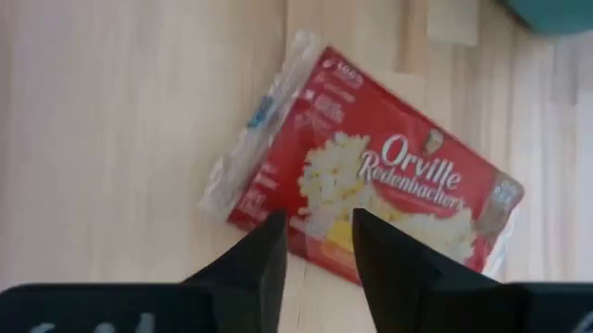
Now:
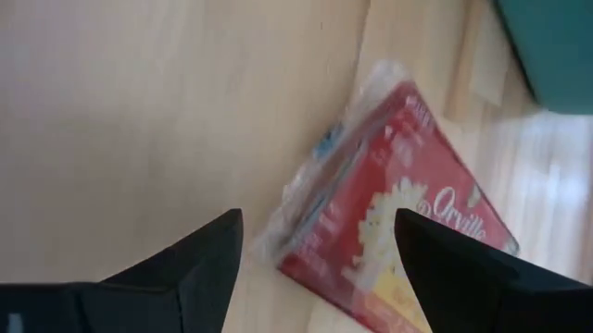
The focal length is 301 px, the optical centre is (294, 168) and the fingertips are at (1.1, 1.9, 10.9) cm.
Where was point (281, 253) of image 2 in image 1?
[227, 209]
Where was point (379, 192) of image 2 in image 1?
[313, 150]
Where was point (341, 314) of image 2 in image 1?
[303, 262]
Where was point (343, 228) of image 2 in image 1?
[282, 184]
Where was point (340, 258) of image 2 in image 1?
[285, 210]
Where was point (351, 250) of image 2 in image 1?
[295, 202]
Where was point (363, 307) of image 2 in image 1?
[320, 253]
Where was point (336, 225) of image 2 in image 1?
[275, 181]
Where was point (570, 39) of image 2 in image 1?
out of view
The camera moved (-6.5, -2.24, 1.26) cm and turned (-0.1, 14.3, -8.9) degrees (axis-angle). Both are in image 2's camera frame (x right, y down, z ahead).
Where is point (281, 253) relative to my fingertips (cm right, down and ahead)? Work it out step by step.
Same point in image 1: (227, 209)
Lens distortion: small
Without the rotation = (227, 209) rotated by (0.1, -14.3, 8.9) degrees = (136, 194)
Parallax in x = 136 - 281 = -145 px
Pixels from centre = 136 - 294 = -158 px
Depth = (focal length * move right - pixels from centre * move ahead) / parallax = (301 * (-6.5) - (-158) * 1.26) / (-145) = (-1956.5 - (-199.08)) / (-145) = -1757.42 / (-145) = 12.1 cm
Right of the camera = (x - centre x) * depth / focal length = (281 - 294) * 12.1 / 301 = -0.5 cm
Down from the camera = (y - centre y) * depth / focal length = (253 - 168) * 12.1 / 301 = 3.4 cm
From the fingertips = (right, down, depth) - fingertips = (-0.5, 3.4, 12.1) - (1.1, 1.9, 10.9) = (-1.6, 1.5, 1.2) cm
Between the fingers? no
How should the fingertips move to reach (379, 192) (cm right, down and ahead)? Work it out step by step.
Same point in image 1: (313, 150)
Lens distortion: small
Without the rotation = (313, 150) rotated by (0.1, -14.3, 8.9) degrees = (240, 147)
Parallax in x = 240 - 379 = -139 px
Pixels from centre = 240 - 294 = -54 px
Depth = (focal length * move right - pixels from centre * move ahead) / parallax = (301 * (-6.5) - (-54) * 1.26) / (-139) = (-1956.5 - (-68.04)) / (-139) = -1888.46 / (-139) = 13.6 cm
Right of the camera = (x - centre x) * depth / focal length = (379 - 294) * 13.6 / 301 = 3.8 cm
Down from the camera = (y - centre y) * depth / focal length = (192 - 168) * 13.6 / 301 = 1.1 cm
From the fingertips = (right, down, depth) - fingertips = (3.8, 1.1, 13.6) - (1.1, 1.9, 10.9) = (2.7, -0.8, 2.7) cm
Between the fingers? no
